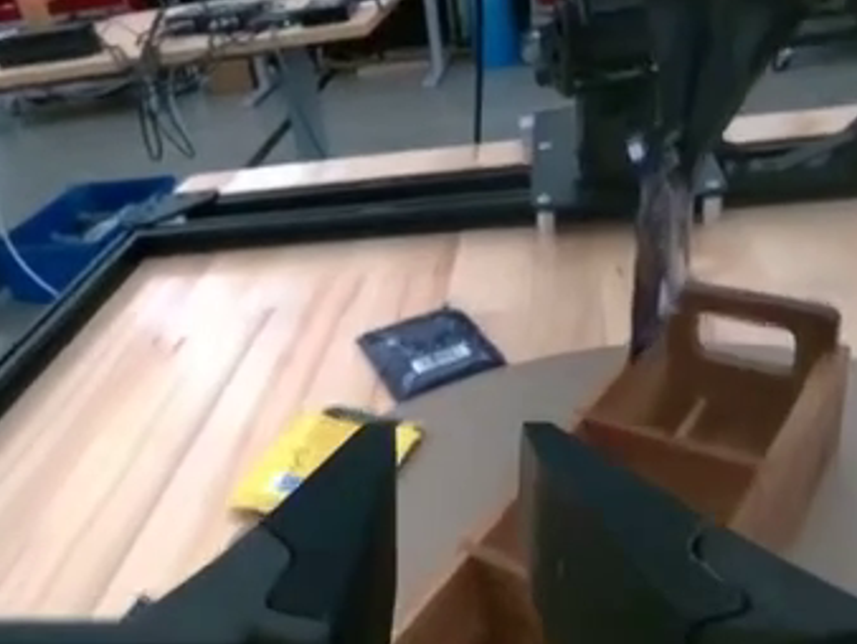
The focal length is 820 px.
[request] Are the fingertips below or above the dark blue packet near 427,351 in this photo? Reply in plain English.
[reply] In the photo, the fingertips are below the dark blue packet near 427,351.
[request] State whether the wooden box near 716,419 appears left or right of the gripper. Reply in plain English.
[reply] To center on the wooden box near 716,419, the arm must translate right.
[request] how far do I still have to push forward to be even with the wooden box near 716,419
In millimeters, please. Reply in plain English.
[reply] The fingertips would come level with the wooden box near 716,419 after a forward move of 221 millimeters.
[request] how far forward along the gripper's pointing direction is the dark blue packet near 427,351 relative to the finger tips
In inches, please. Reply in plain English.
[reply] The forward offset of the dark blue packet near 427,351 from the gripper's fingertips along the tool axis is 12.6 inches.
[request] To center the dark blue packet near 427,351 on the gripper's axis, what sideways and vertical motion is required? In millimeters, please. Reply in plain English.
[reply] To center the dark blue packet near 427,351 on the tool axis, the gripper moves 10 millimeters to the right and 113 millimeters down.
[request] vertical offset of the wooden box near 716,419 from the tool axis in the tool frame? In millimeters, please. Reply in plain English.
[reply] The up/down move of the end effector in its own frame that lines it up with the wooden box near 716,419 is 104 millimeters down.
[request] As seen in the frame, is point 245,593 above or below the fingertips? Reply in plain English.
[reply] In the frame, point 245,593 is below the fingertips.
